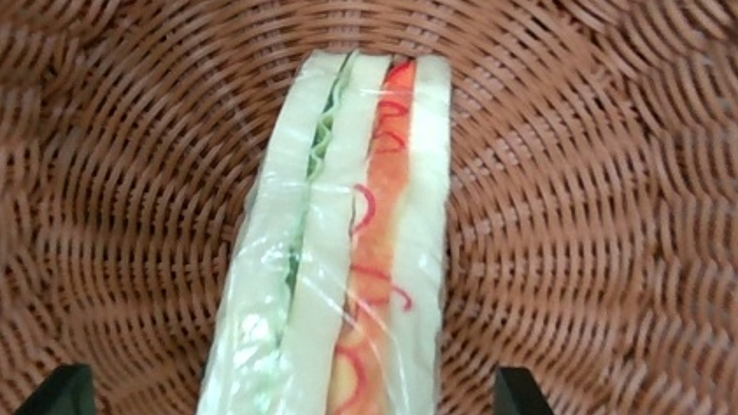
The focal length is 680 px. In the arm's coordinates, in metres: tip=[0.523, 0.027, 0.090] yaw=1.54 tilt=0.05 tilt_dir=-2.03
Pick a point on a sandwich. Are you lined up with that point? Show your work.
Sandwich: pixel (346, 291)
Spot straight below the gripper: (299, 377)
Gap right in the image ~ 0.011 m
Gap up in the image ~ 0.021 m
Image right, in the arm's axes = (cos(yaw), sin(yaw)) = (cos(1.54), sin(1.54)) = (0.031, 1.000)
Image up, in the arm's axes = (-sin(yaw), cos(yaw)) = (-1.000, 0.031)
Move = gap right * image right + gap up * image up = 0.011 * (0.031, 1.000) + 0.021 * (-1.000, 0.031) = (-0.021, 0.012) m
Goal = tip + move = (0.523, 0.027) + (-0.021, 0.012) = (0.502, 0.039) m
Length of the move = sqrt((-0.021)**2 + 0.012**2) = 0.024 m
Lined up (within 0.02 m)? 0.024 >= 0.02, so no
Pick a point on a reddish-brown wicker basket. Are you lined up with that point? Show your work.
Reddish-brown wicker basket: pixel (48, 81)
Spot straight below the gripper: (299, 377)
Gap right in the image ~ -0.092 m
Gap up in the image ~ 0.070 m
Image right, in the arm's axes = (cos(yaw), sin(yaw)) = (cos(1.54), sin(1.54)) = (0.031, 1.000)
Image up, in the arm's axes = (-sin(yaw), cos(yaw)) = (-1.000, 0.031)
Move = gap right * image right + gap up * image up = -0.092 * (0.031, 1.000) + 0.070 * (-1.000, 0.031) = (-0.073, -0.090) m
Goal = tip + move = (0.523, 0.027) + (-0.073, -0.090) = (0.450, -0.063) m
Length of the move = sqrt((-0.073)**2 + (-0.090)**2) = 0.116 m
Lined up (within 0.02 m)? 0.116 >= 0.02, so no
